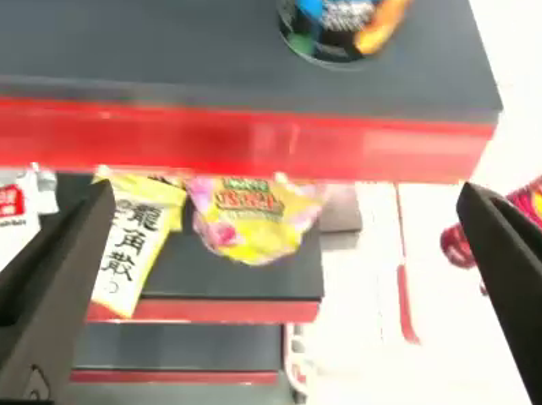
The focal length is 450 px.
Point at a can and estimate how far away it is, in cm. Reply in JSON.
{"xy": [343, 2], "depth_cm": 20.1}
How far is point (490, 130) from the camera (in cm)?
23.9
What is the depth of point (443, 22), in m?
0.262
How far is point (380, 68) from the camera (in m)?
0.239
